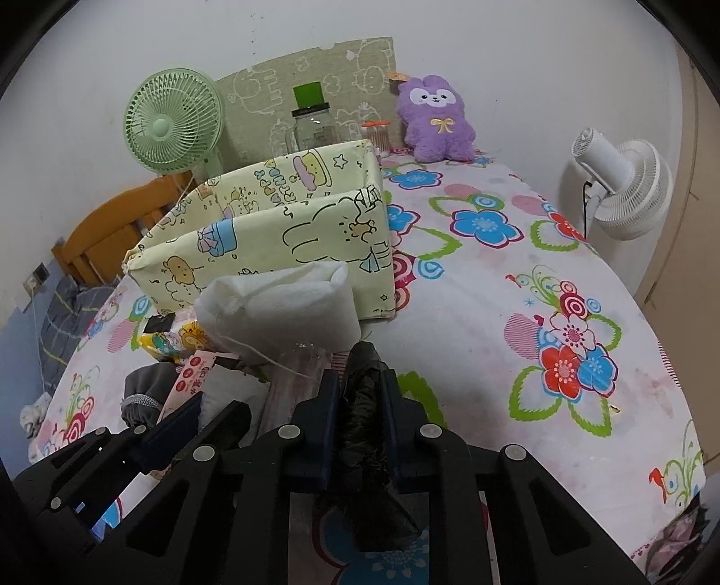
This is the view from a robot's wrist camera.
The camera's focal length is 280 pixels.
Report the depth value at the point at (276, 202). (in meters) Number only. 0.27
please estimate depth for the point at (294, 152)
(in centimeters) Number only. 58
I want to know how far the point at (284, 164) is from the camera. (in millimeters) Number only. 247
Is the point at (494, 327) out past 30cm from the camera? no
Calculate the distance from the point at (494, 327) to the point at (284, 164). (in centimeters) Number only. 24
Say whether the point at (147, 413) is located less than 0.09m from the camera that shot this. no
